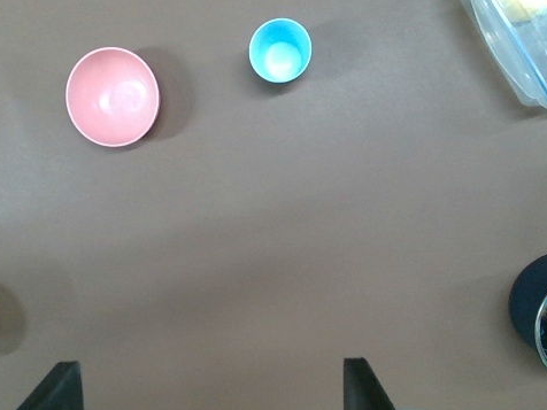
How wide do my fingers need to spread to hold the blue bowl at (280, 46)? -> approximately 0.079 meters
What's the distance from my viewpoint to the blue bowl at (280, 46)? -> approximately 0.609 meters
